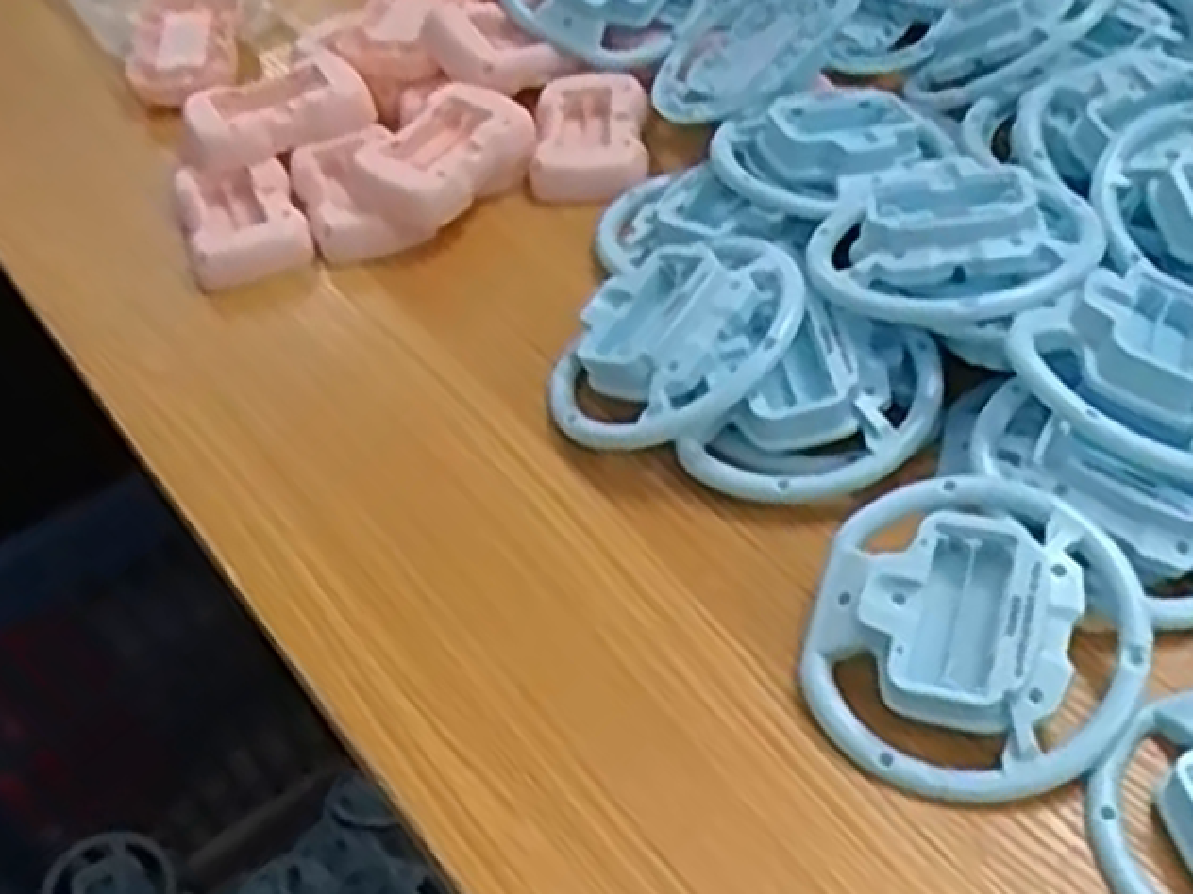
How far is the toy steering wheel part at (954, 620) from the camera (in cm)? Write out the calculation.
Opposite edges: (803, 640), (1153, 640)
Real size ≈ 10.7 cm
Size in pixels = 1153 − 803 = 350 px
Focal length ≈ 1360 px
Depth = focal length × real size / size in pixels = 1360 × 10.7 / 350 = 41.6 cm
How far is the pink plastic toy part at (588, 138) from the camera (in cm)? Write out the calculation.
Opposite edges: (588, 72), (588, 202)
Real size ≈ 6.1 cm
Size in pixels = 202 − 72 = 130 px
Depth = focal length × real size / size in pixels = 1360 × 6.1 / 130 = 63.8 cm
